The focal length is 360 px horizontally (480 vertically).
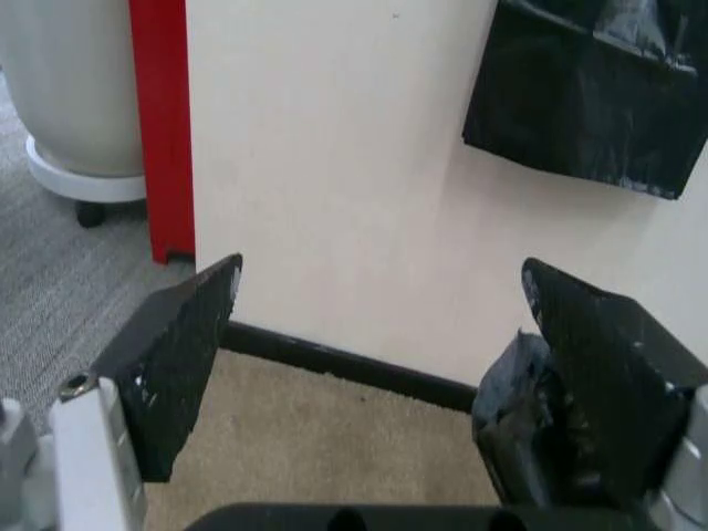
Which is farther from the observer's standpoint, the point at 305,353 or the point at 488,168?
the point at 305,353

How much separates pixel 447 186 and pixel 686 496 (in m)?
0.472

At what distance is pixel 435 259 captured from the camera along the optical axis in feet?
1.875

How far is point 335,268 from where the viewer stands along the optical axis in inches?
23.24

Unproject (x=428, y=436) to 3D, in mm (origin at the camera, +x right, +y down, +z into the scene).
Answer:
(142, 240, 677)

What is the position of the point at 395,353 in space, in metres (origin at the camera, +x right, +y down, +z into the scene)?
(0.079, 0.122, 0.676)

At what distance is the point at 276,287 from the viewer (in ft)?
2.023

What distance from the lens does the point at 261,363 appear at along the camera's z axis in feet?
2.294

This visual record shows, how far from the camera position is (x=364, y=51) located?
454 millimetres

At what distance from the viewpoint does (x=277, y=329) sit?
0.658 meters

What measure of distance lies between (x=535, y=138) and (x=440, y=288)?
0.228 m

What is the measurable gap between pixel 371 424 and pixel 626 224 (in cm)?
47.3

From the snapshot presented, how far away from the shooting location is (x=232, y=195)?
1.823 feet

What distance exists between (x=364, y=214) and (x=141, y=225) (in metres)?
0.618

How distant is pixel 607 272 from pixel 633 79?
235 mm

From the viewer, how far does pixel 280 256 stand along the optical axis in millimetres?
591

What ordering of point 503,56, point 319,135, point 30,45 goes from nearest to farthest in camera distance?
point 503,56
point 319,135
point 30,45

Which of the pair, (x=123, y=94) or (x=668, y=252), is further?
(x=123, y=94)

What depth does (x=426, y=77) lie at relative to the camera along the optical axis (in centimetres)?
45.9

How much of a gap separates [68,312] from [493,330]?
77.4 cm

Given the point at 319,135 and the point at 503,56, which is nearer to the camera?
the point at 503,56

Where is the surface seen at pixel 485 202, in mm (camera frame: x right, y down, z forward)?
(194, -70, 528)

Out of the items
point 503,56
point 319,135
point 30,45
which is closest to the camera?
point 503,56
